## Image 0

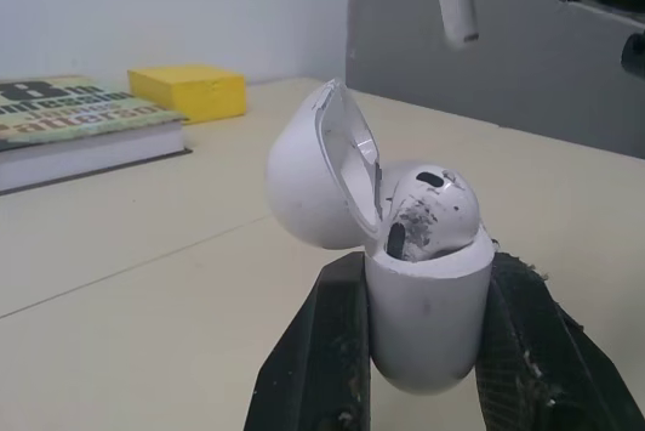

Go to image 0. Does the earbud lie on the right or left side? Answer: right
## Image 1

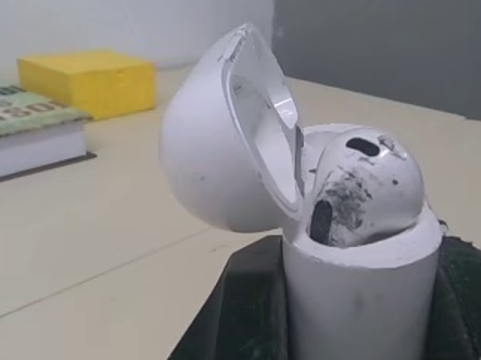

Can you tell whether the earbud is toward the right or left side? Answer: right
